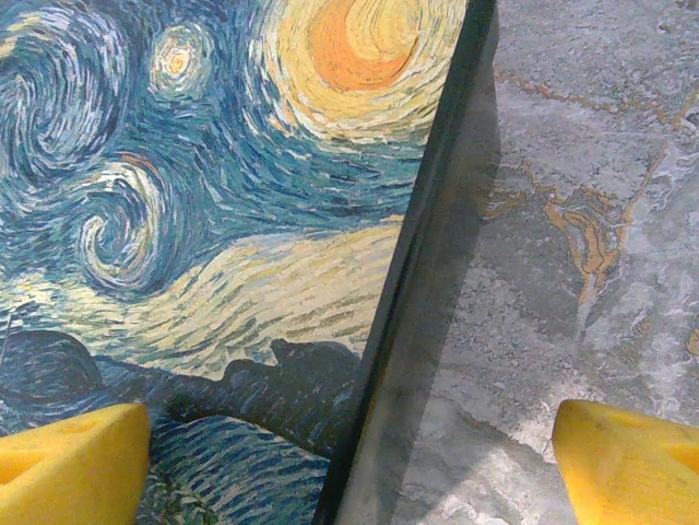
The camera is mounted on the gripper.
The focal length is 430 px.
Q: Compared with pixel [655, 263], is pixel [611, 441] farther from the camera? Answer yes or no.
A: no
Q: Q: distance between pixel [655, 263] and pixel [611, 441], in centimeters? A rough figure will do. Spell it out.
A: eight centimetres
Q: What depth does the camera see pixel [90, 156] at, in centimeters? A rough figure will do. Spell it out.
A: eleven centimetres
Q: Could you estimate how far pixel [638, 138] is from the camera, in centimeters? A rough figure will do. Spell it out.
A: fourteen centimetres
